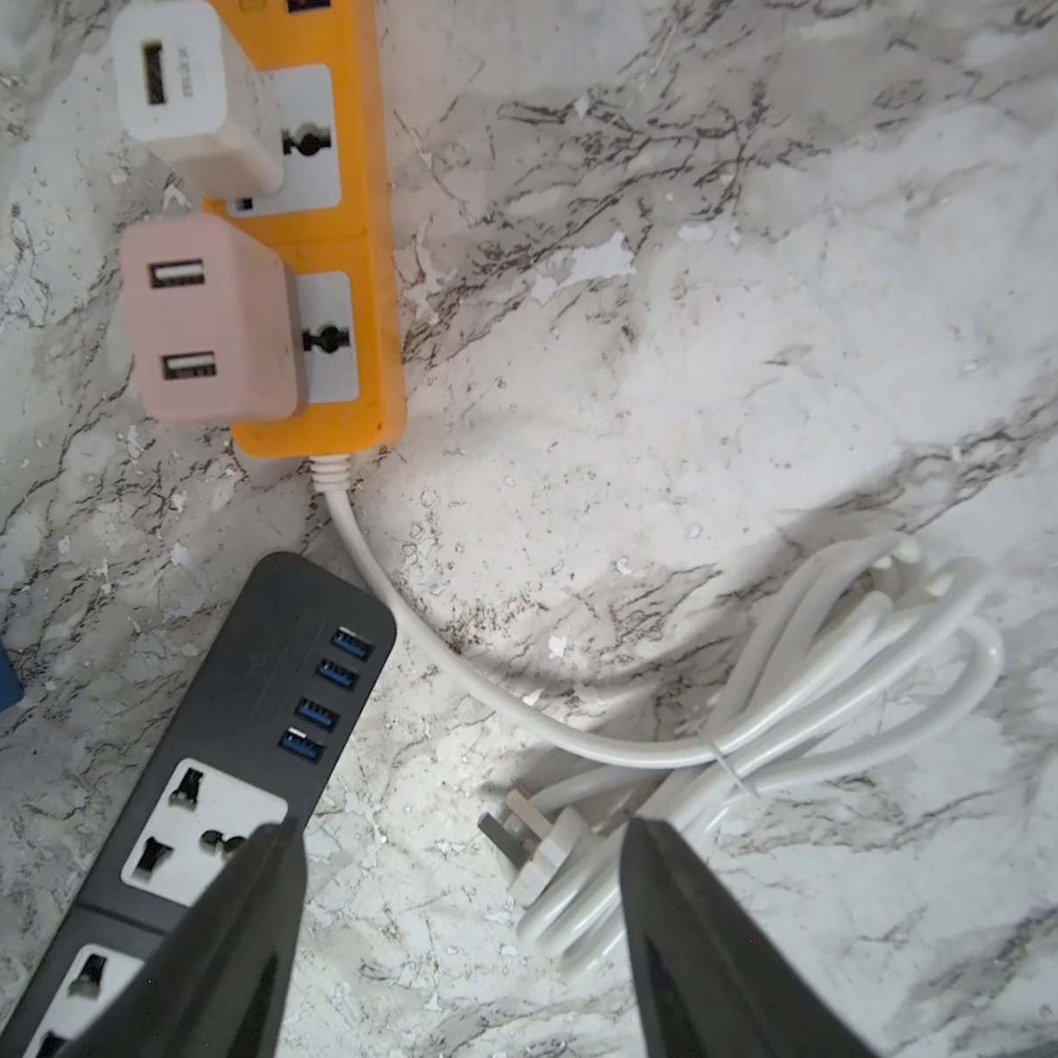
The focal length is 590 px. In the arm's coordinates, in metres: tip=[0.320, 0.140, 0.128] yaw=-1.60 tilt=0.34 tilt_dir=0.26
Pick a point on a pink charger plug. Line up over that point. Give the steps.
Pink charger plug: pixel (209, 288)
Spot straight below the gripper: (483, 628)
Gap right in the image ~ -0.057 m
Gap up in the image ~ 0.093 m
Image right, in the arm's axes = (cos(yaw), sin(yaw)) = (cos(-1.60), sin(-1.60)) = (-0.029, -1.000)
Image up, in the arm's axes = (-sin(yaw), cos(yaw)) = (1.000, -0.029)
Move = gap right * image right + gap up * image up = -0.057 * (-0.029, -1.000) + 0.093 * (1.000, -0.029) = (0.095, 0.054) m
New position = tip + move = (0.320, 0.140) + (0.095, 0.054) = (0.415, 0.194) m
Length of the move = sqrt(0.095**2 + 0.054**2) = 0.109 m
Lined up to begin with (within 0.02 m)? 0.109 >= 0.02, so no
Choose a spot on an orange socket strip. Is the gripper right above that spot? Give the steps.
Orange socket strip: pixel (339, 248)
Spot straight below the gripper: (483, 628)
Gap right in the image ~ -0.040 m
Gap up in the image ~ 0.112 m
Image right, in the arm's axes = (cos(yaw), sin(yaw)) = (cos(-1.60), sin(-1.60)) = (-0.029, -1.000)
Image up, in the arm's axes = (-sin(yaw), cos(yaw)) = (1.000, -0.029)
Move = gap right * image right + gap up * image up = -0.040 * (-0.029, -1.000) + 0.112 * (1.000, -0.029) = (0.113, 0.037) m
New position = tip + move = (0.320, 0.140) + (0.113, 0.037) = (0.433, 0.177) m
Length of the move = sqrt(0.113**2 + 0.037**2) = 0.119 m
Lined up (within 0.02 m)? 0.119 >= 0.02, so no
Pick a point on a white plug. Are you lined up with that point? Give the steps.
White plug: pixel (197, 108)
Spot straight below the gripper: (483, 628)
Gap right in the image ~ -0.062 m
Gap up in the image ~ 0.131 m
Image right, in the arm's axes = (cos(yaw), sin(yaw)) = (cos(-1.60), sin(-1.60)) = (-0.029, -1.000)
Image up, in the arm's axes = (-sin(yaw), cos(yaw)) = (1.000, -0.029)
Move = gap right * image right + gap up * image up = -0.062 * (-0.029, -1.000) + 0.131 * (1.000, -0.029) = (0.133, 0.058) m
New position = tip + move = (0.320, 0.140) + (0.133, 0.058) = (0.453, 0.198) m
Length of the move = sqrt(0.133**2 + 0.058**2) = 0.145 m
Lined up (within 0.02 m)? 0.145 >= 0.02, so no
